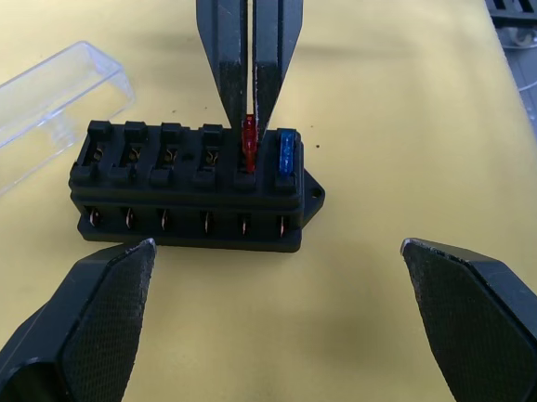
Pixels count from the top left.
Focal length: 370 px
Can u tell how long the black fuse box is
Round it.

10 cm

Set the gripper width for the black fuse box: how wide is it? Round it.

5 cm

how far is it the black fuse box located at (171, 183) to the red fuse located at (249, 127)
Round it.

3 cm

